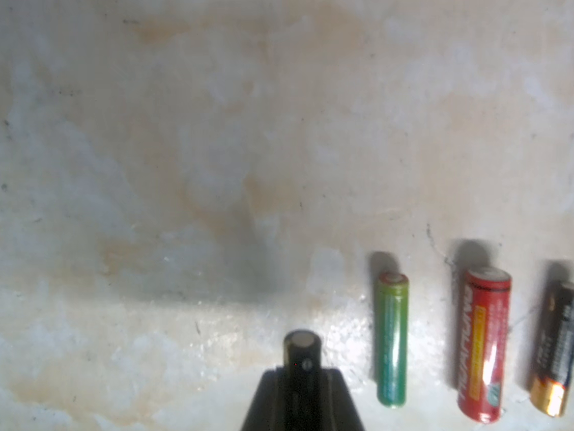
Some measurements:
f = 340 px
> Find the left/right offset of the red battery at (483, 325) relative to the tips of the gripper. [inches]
Right 2.2 inches
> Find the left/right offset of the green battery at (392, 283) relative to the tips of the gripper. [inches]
Right 1.0 inches
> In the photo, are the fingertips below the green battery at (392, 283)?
Yes
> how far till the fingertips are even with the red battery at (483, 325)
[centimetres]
Around 1.7 centimetres
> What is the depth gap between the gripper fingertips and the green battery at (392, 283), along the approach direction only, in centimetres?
Around 2.5 centimetres
